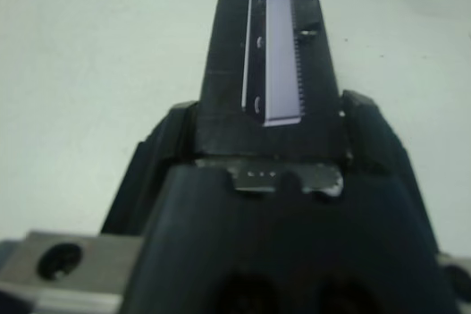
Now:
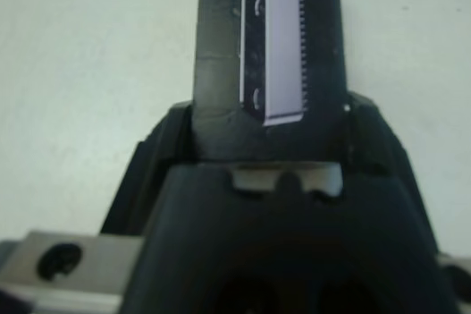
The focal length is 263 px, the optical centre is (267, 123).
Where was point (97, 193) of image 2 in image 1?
hidden
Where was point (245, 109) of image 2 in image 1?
moved
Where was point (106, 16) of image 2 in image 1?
[161, 58]
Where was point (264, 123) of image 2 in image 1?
moved
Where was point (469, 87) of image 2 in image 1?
[432, 114]
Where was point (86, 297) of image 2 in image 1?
on the gripper
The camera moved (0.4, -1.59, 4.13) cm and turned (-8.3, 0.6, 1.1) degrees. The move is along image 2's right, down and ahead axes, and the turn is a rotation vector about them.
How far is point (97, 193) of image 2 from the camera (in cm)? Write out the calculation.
Same point in image 1: hidden, so can't triangulate
Estimated depth ~ 9.8 cm
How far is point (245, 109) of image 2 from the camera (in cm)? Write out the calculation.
Same point in image 1: it moved, so can't triangulate
Estimated depth ~ 9.3 cm
